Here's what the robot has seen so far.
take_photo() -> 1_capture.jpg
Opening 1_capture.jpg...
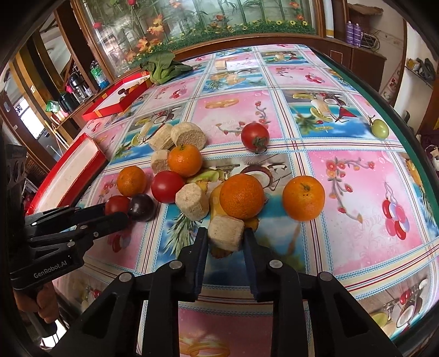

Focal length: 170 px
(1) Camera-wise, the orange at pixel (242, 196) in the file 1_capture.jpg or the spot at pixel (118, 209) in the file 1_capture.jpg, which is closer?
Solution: The orange at pixel (242, 196) in the file 1_capture.jpg is nearer the lens.
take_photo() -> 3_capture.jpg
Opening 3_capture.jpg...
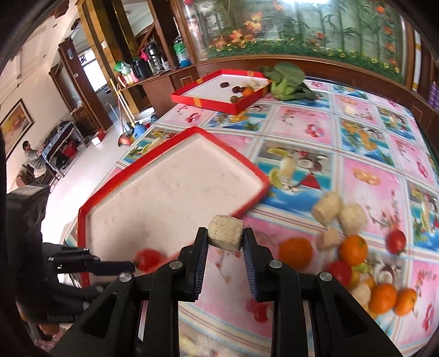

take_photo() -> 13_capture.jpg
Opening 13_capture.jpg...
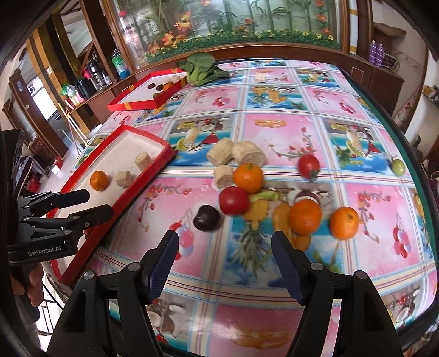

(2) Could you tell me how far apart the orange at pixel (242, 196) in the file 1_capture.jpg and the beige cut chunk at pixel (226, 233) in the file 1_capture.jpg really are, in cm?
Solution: Approximately 2.8 cm.
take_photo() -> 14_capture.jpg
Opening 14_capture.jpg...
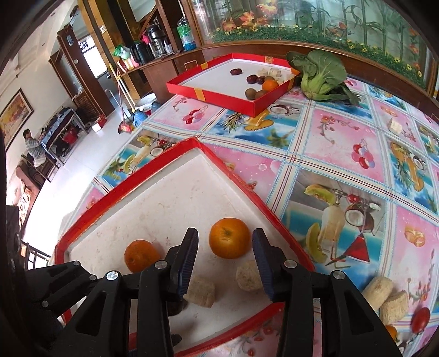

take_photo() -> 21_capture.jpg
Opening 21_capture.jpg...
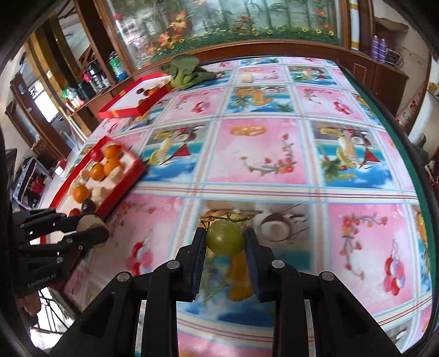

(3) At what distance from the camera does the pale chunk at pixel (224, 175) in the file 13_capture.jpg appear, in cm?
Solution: It's roughly 19.3 cm from the lens.
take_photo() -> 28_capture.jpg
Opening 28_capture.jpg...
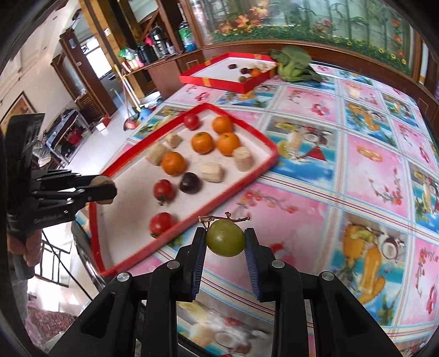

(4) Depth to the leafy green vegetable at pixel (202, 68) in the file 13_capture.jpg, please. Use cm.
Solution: About 37.8 cm.
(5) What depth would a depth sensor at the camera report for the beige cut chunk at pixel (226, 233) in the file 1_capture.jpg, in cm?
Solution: That's 11.2 cm.
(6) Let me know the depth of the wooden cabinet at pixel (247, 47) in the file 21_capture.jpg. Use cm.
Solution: I'd say 86.6 cm.
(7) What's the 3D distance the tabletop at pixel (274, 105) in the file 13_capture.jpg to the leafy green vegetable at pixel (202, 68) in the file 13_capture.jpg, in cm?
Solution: Approximately 24.2 cm.
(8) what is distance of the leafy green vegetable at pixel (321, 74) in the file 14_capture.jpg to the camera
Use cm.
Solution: Approximately 20.9 cm.
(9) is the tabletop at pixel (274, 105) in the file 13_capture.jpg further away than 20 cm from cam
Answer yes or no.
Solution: Yes
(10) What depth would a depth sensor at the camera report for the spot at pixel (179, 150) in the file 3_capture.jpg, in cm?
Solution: 31.8 cm or so.
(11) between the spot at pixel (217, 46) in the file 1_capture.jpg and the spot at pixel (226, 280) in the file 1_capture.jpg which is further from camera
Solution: The spot at pixel (217, 46) in the file 1_capture.jpg is farther.
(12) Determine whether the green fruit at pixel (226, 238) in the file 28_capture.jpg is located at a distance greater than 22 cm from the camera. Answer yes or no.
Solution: No
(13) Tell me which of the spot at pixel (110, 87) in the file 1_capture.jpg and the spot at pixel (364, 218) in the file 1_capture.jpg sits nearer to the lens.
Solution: The nearer one is the spot at pixel (364, 218) in the file 1_capture.jpg.
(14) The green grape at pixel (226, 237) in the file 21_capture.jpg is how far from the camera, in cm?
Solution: Its depth is about 10.5 cm.
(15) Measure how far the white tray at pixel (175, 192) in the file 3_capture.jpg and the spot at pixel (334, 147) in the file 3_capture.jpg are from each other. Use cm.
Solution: They're about 27.9 cm apart.
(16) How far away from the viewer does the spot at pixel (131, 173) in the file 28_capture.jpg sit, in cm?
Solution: Close to 28.8 cm.
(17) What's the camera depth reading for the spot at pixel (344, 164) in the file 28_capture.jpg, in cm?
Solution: Somewhere near 19.9 cm.
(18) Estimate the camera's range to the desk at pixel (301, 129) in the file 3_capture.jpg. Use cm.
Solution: About 29.0 cm.
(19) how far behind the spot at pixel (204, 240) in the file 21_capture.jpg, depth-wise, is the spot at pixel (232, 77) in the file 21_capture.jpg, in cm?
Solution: My estimate is 28.3 cm.
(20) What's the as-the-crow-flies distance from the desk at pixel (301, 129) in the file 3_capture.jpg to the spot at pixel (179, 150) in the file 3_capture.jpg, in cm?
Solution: 24.5 cm or so.
